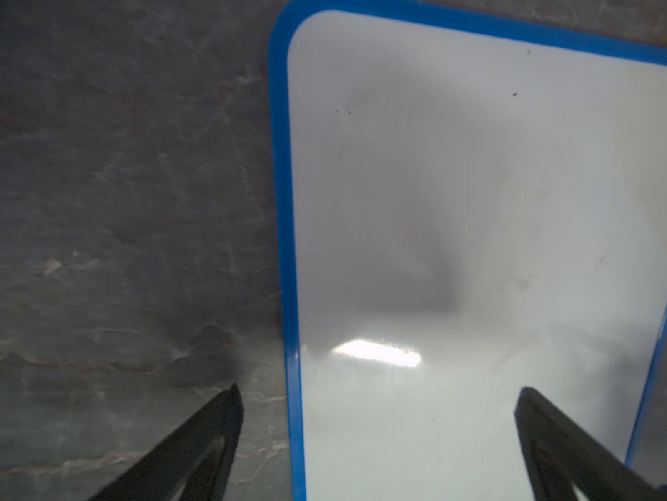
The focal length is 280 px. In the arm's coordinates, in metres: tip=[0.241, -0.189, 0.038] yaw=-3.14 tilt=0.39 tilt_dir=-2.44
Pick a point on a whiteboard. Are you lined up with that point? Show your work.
Whiteboard: pixel (496, 155)
Going straight down, the gripper lands at: (353, 364)
Error right in the image ≈ 0.060 m
Error up in the image ≈ 0.079 m
Image right, in the arm's axes = (cos(yaw), sin(yaw)) = (cos(-3.14), sin(-3.14)) = (-1.000, -0.002)
Image up, in the arm's axes = (-sin(yaw), cos(yaw)) = (0.002, -1.000)
Move = error right × image right + error up × image up = 0.060 × (-1.000, -0.002) + 0.079 × (0.002, -1.000) = (-0.060, -0.079) m
New position = tip + move = (0.241, -0.189) + (-0.060, -0.079) = (0.181, -0.268) m
Distance to move = √((-0.060)² + (-0.079)²) = 0.099 m
Lined up (within 0.02 m)? 0.099 ≥ 0.02, so no
